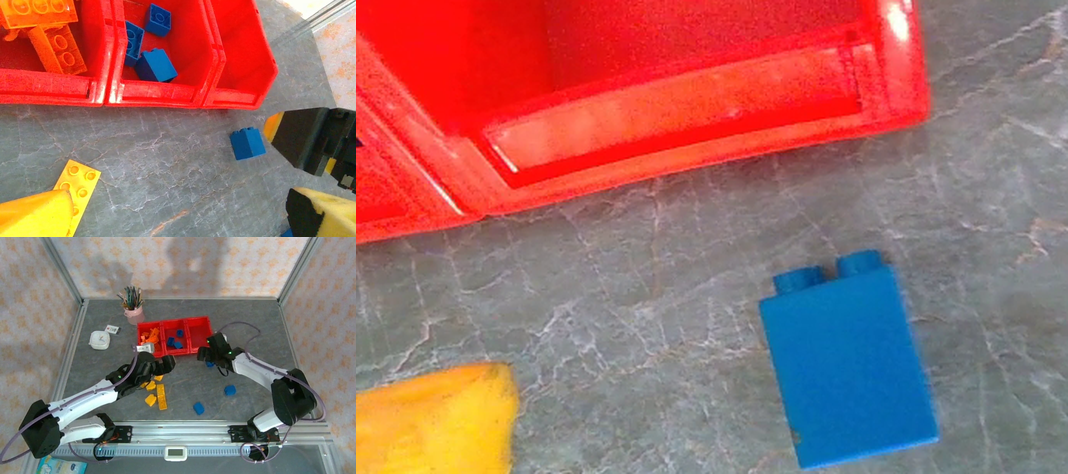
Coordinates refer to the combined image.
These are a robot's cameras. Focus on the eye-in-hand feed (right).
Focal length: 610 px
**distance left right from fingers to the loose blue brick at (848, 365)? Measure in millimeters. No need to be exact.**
right: 10

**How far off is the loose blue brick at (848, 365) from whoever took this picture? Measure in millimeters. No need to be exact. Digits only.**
134

